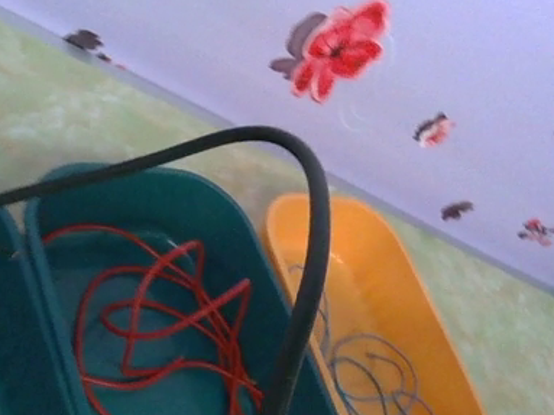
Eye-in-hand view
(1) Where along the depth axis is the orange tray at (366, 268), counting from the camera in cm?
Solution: About 53.5 cm.
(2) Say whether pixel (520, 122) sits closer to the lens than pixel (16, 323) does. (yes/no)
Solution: No.
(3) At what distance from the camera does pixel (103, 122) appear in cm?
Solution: About 46.7 cm.
